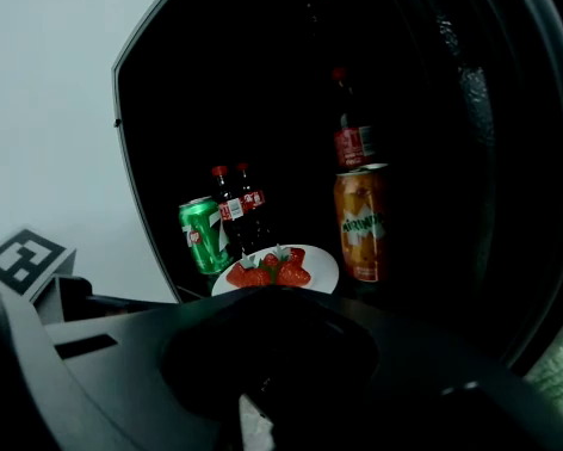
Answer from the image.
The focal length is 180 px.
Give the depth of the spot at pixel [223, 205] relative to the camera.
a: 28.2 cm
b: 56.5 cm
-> a: 28.2 cm
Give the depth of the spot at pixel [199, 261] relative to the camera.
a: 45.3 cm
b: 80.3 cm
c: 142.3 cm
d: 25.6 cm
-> d: 25.6 cm
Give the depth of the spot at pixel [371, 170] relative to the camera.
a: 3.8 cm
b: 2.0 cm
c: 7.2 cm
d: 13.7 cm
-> d: 13.7 cm
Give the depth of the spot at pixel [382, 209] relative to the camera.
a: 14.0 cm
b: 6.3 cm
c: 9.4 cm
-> a: 14.0 cm
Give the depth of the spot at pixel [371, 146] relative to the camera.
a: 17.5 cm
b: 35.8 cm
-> a: 17.5 cm
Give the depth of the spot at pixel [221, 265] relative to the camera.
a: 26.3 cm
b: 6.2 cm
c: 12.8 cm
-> a: 26.3 cm
